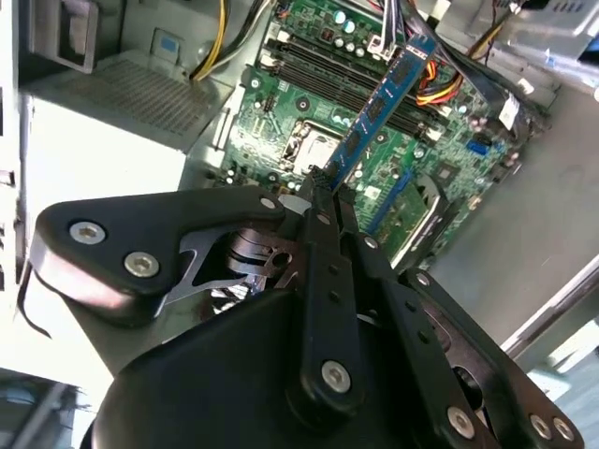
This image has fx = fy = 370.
- Compare the depth of the point at <30, 62> and the point at <457, 429>; which is closer to the camera?
A. the point at <30, 62> B. the point at <457, 429>
- B.
- I'm wondering how far the point at <504, 57> is from the point at <401, 252>.
A. 31.1 centimetres B. 18.0 centimetres
- B.
- Depth to the point at <401, 252>, please.
A. 30.6 centimetres B. 6.8 centimetres C. 14.5 centimetres D. 3.2 centimetres
- A.
- What depth would a depth sensor at the camera report for the point at <241, 156>?
A. 34.2 centimetres B. 99.9 centimetres C. 58.5 centimetres
- A.
- What distance is there between the point at <457, 429> and the point at <582, 363>?
A. 36.8 centimetres B. 57.5 centimetres
- B.
- Which is closer to where the photo was taken from, the point at <504, 57> or the point at <254, 195>?
A. the point at <254, 195> B. the point at <504, 57>
- A.
- For this image, determine the depth of the point at <582, 363>.
A. 75.2 centimetres B. 49.1 centimetres
- B.
- Can you measure the point at <254, 195> to the point at <30, 62>?
A. 14.5 centimetres B. 1.9 centimetres C. 7.4 centimetres D. 3.8 centimetres
- A.
